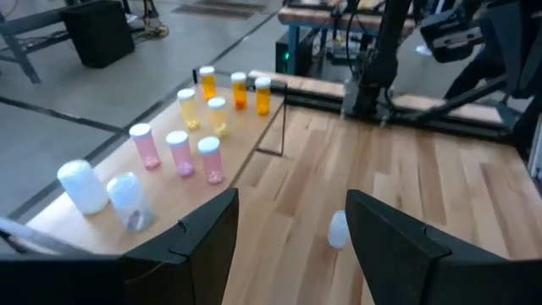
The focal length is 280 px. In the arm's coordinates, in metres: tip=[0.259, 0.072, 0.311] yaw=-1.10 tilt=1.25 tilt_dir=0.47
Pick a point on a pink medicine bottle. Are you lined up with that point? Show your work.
Pink medicine bottle: pixel (178, 136)
Spot straight below the gripper: below the image
Error right in the image ≈ -0.130 m
Error up in the image ≈ 0.208 m
Image right, in the arm's axes = (cos(yaw), sin(yaw)) = (cos(-1.10), sin(-1.10)) = (0.454, -0.891)
Image up, in the arm's axes = (-sin(yaw), cos(yaw)) = (0.891, 0.454)
Move = error right · image right + error up · image up = -0.130 · (0.454, -0.891) + 0.208 · (0.891, 0.454) = (0.126, 0.210) m
New position = tip + move = (0.259, 0.072) + (0.126, 0.210) = (0.385, 0.282) m
Length of the move = √(0.126² + 0.210²) = 0.245 m
Lined up (within 0.02 m)? 0.245 ≥ 0.02, so no
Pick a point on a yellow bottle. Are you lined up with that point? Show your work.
Yellow bottle: pixel (187, 93)
Spot straight below the gripper: below the image
Error right in the image ≈ -0.146 m
Error up in the image ≈ 0.323 m
Image right, in the arm's axes = (cos(yaw), sin(yaw)) = (cos(-1.10), sin(-1.10)) = (0.454, -0.891)
Image up, in the arm's axes = (-sin(yaw), cos(yaw)) = (0.891, 0.454)
Move = error right · image right + error up · image up = -0.146 · (0.454, -0.891) + 0.323 · (0.891, 0.454) = (0.222, 0.277) m
New position = tip + move = (0.259, 0.072) + (0.222, 0.277) = (0.481, 0.349) m
Length of the move = √(0.222² + 0.277²) = 0.355 m
Lined up (within 0.02 m)? 0.355 ≥ 0.02, so no
